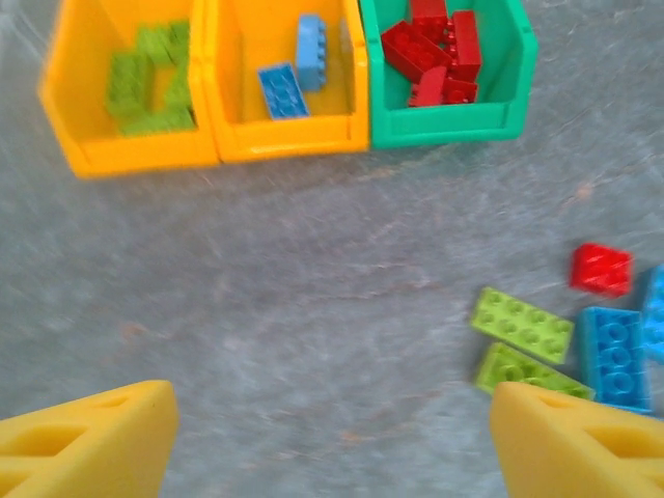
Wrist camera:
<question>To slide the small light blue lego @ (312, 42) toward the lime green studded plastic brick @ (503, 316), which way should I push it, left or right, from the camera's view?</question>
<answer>Right.</answer>
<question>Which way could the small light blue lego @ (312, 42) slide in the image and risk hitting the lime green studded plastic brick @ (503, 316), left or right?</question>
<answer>Right.</answer>
